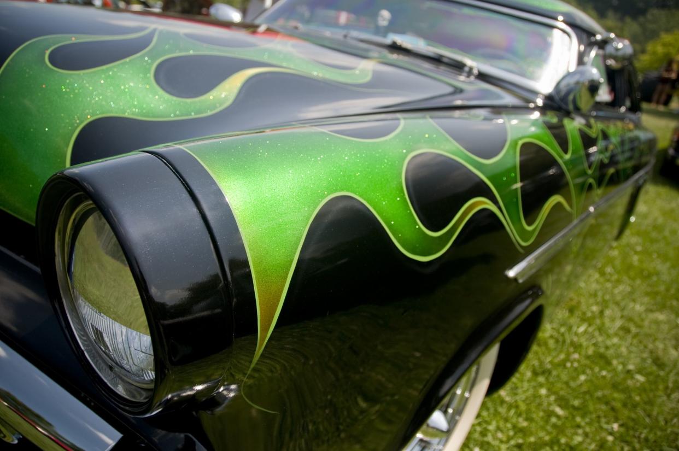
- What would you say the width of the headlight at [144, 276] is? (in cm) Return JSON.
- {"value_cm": 21.7}
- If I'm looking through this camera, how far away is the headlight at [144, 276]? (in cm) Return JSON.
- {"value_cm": 60.3}
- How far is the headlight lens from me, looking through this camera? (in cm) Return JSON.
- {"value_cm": 67.0}
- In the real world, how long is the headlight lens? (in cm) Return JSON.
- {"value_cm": 19.1}
